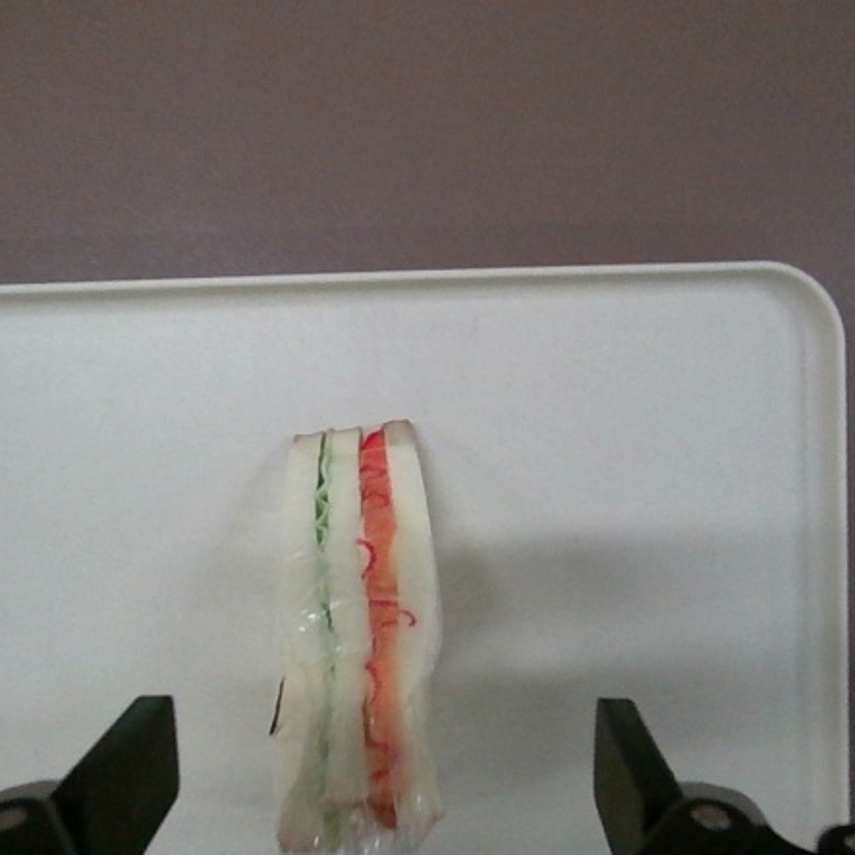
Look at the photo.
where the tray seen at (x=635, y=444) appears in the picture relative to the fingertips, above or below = Above
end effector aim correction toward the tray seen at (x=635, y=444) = Right 0.088 metres, up 0.040 metres
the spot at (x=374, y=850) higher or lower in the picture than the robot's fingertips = Lower
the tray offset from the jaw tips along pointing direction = 0.144 metres
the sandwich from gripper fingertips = 0.061 metres
